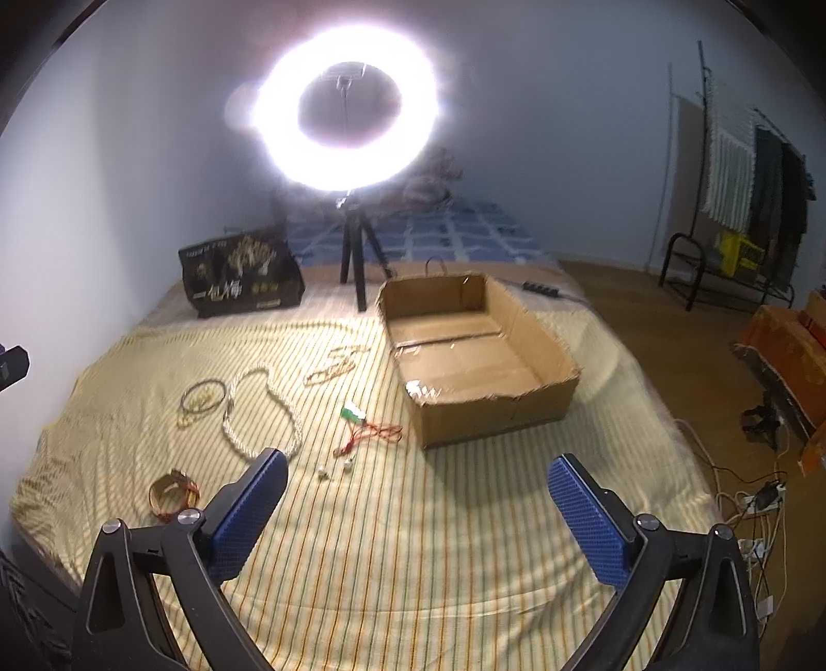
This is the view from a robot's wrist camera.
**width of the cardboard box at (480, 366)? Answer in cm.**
18.6 cm

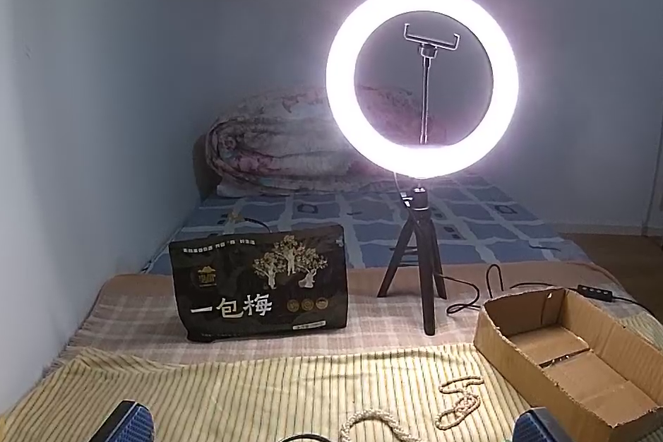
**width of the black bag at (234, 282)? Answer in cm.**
14.1 cm

